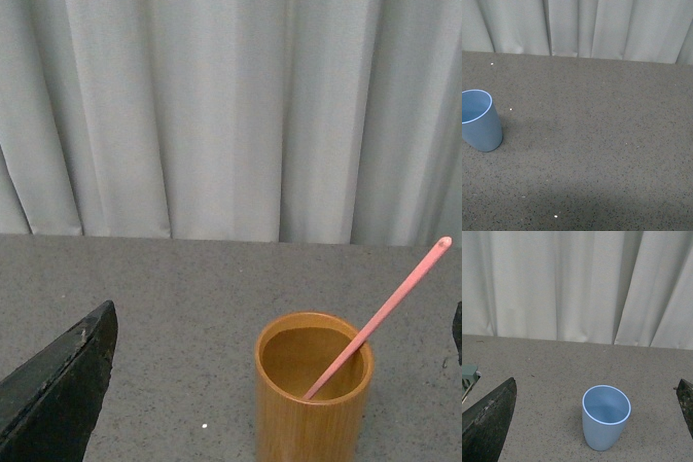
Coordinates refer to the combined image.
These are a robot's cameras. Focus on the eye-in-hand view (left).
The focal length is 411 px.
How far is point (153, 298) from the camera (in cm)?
52.4
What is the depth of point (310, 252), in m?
0.613
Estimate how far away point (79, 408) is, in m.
0.081
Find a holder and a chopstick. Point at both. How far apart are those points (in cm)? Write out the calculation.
Holder: at (312, 412), depth ~ 26.2 cm
Chopstick: at (383, 314), depth ~ 27.5 cm
Difference in the image plane ~ 7.8 cm
Depth difference = 27.5 - 26.2 = 1.3 cm
Total distance = sqrt(difference in the image plane**2 + depth difference**2) = sqrt(7.8**2 + 1.3**2) = 7.9 cm
